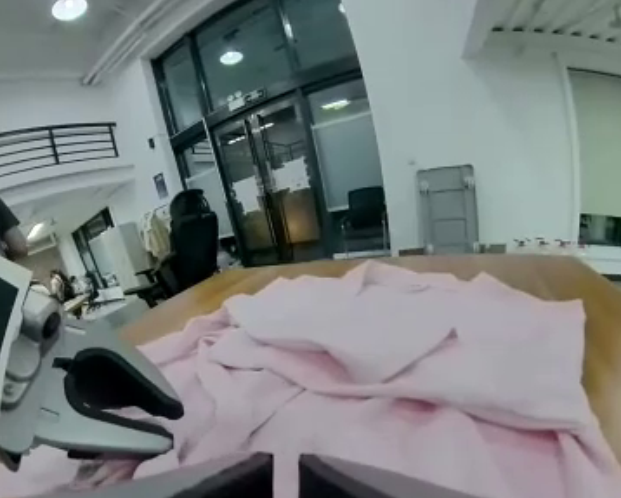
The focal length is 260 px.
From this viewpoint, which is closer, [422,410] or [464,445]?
[464,445]

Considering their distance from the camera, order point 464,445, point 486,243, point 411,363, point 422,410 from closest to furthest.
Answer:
point 464,445 < point 422,410 < point 411,363 < point 486,243

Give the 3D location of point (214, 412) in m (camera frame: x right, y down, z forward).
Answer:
(-0.087, 0.143, 0.194)

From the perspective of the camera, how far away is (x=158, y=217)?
191.13 inches

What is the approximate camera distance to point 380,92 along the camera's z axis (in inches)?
127.04

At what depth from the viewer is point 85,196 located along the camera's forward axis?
4536 mm

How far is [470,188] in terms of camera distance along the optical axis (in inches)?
116.52

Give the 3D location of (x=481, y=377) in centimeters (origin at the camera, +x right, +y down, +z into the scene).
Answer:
(14.0, 9.3, 17.4)

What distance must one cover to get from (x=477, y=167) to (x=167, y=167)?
16.145 feet

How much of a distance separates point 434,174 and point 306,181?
1847 mm

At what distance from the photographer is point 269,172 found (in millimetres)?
4336

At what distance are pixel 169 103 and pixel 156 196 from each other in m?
1.886

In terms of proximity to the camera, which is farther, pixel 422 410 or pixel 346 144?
pixel 346 144

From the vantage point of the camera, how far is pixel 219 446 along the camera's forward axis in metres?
0.154

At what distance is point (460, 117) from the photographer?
2934 mm

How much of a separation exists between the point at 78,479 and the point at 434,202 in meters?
3.587

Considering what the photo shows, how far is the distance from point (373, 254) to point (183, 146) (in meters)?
4.026

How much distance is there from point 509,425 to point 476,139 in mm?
3631

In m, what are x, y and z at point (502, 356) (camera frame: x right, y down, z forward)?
(0.180, 0.087, 0.200)

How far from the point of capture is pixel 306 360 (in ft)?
0.799

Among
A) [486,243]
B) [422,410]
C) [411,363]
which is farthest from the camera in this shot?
[486,243]

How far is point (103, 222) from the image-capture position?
592.5cm

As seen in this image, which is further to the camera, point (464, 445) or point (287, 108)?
point (287, 108)
